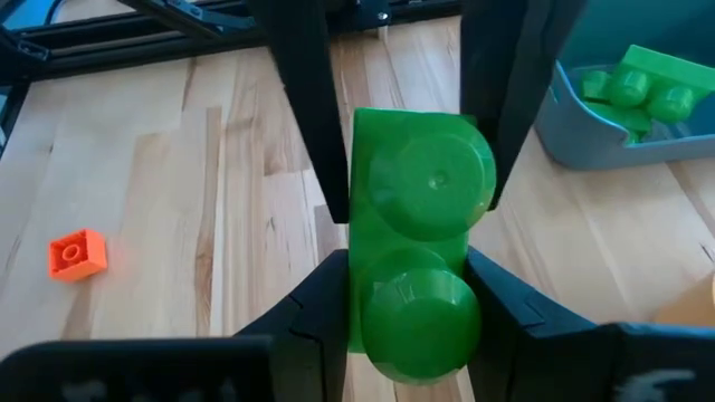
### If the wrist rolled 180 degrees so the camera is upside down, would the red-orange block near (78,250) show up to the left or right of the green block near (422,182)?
right

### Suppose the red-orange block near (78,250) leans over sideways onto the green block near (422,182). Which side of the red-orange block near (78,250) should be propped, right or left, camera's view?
right

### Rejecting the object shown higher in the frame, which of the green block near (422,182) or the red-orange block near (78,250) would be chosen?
the red-orange block

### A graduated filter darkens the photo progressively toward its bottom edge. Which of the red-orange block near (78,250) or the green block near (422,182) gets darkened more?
the red-orange block

